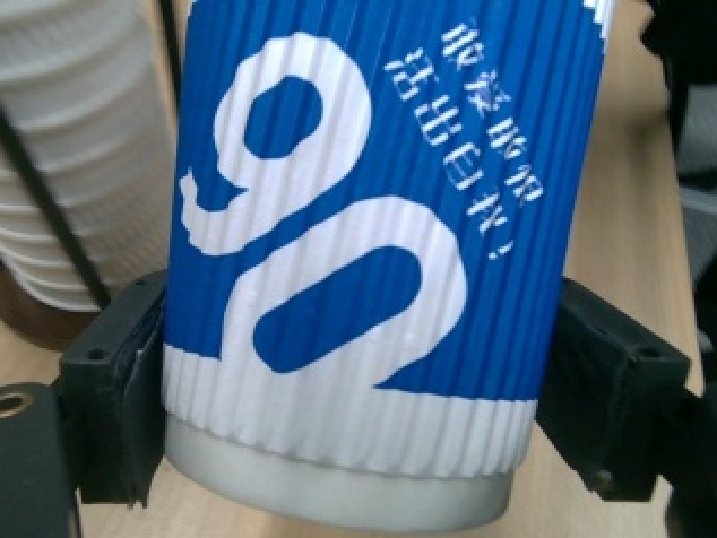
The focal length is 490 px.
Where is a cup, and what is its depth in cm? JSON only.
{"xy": [387, 116], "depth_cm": 5.7}
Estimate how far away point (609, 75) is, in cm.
34.2
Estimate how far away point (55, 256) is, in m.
0.174
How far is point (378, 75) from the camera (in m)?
0.057
